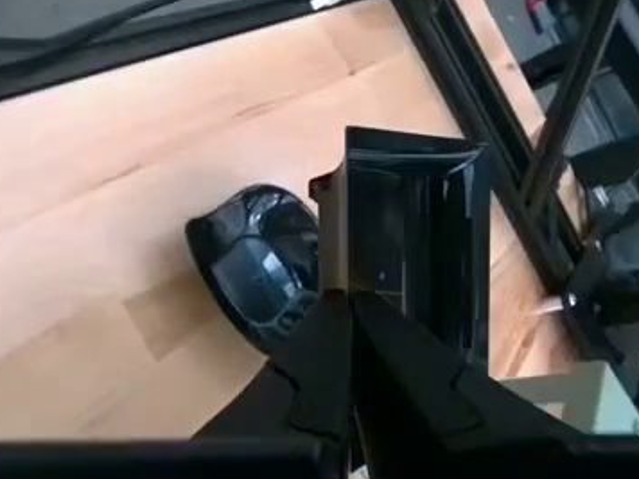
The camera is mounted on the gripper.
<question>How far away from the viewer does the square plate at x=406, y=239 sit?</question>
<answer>12.6 cm from the camera.</answer>
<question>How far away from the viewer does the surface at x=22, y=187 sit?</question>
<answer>24.0 cm from the camera.</answer>
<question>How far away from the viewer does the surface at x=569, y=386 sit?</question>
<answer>32.0 cm from the camera.</answer>
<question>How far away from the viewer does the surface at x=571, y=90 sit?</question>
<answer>44.6 cm from the camera.</answer>
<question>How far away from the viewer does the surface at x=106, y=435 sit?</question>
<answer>23.7 cm from the camera.</answer>
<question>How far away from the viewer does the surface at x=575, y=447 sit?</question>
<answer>3.7 cm from the camera.</answer>
